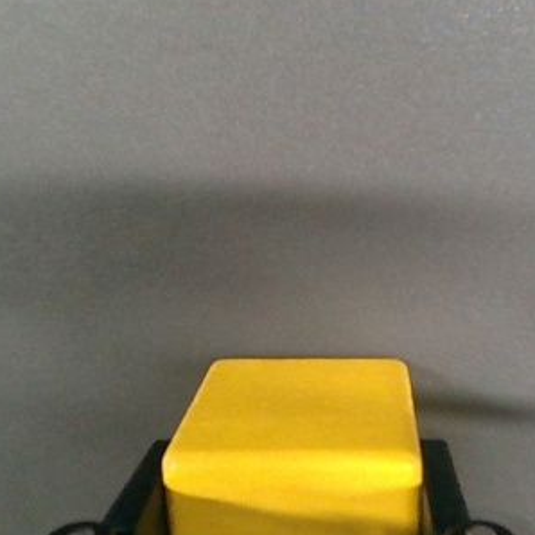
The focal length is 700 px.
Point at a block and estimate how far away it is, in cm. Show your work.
Position in the image: (291, 498)
Endpoints: (167, 512), (424, 512)
Size in pixels = 424 - 167 = 257 px
True size: about 4.9 cm
Distance = focal length * true size / size in pixels = 700 * 4.9 / 257 = 13.3 cm
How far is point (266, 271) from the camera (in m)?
0.17
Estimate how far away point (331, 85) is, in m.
0.16
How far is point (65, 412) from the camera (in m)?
0.18
